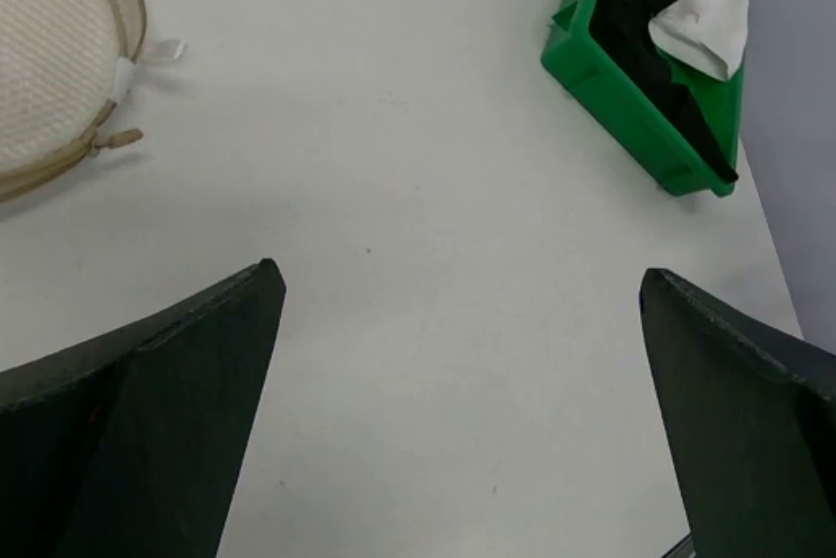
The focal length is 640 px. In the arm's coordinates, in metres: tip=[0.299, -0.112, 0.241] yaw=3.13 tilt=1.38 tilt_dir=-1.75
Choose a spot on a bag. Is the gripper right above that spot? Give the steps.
Bag: at (34, 29)
Going straight down, the gripper lands at: (169, 385)
Gap right in the image ≈ -0.101 m
Gap up in the image ≈ 0.141 m
Image right, in the arm's axes = (cos(yaw), sin(yaw)) = (cos(3.13), sin(3.13)) = (-1.000, 0.012)
Image up, in the arm's axes = (-sin(yaw), cos(yaw)) = (-0.012, -1.000)
Move = gap right × image right + gap up × image up = -0.101 × (-1.000, 0.012) + 0.141 × (-0.012, -1.000) = (0.099, -0.142) m
New position = tip + move = (0.299, -0.112) + (0.099, -0.142) = (0.398, -0.254) m
Distance to move = √(0.099² + (-0.142)²) = 0.173 m
Lined up (within 0.02 m)? 0.173 ≥ 0.02, so no
